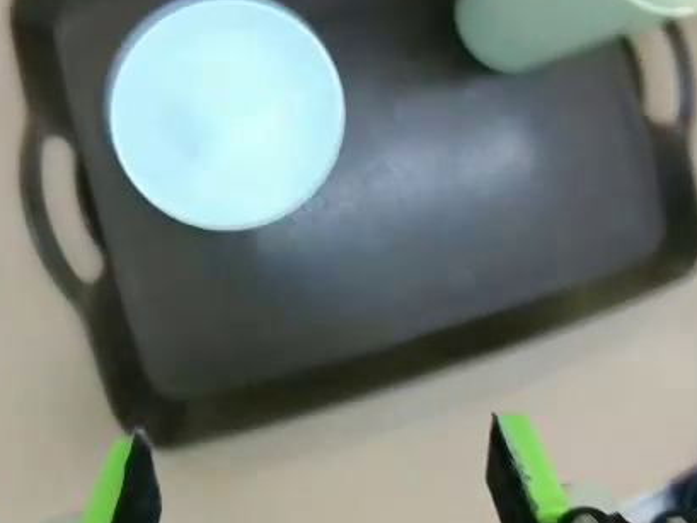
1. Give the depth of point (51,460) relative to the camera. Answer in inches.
12.6 in.
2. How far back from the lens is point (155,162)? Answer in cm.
29.6 cm.
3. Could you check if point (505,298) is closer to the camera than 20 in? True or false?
True.
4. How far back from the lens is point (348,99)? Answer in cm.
35.6 cm.
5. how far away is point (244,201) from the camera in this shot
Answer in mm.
306 mm.
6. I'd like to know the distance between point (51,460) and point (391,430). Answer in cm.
20.9 cm.
